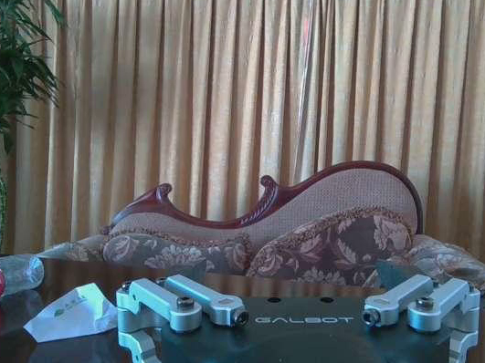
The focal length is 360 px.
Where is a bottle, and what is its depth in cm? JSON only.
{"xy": [9, 275], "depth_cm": 54.2}
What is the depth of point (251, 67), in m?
2.41
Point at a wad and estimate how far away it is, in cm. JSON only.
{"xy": [74, 311], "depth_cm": 44.2}
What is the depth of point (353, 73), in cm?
240.1
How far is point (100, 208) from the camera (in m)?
2.58
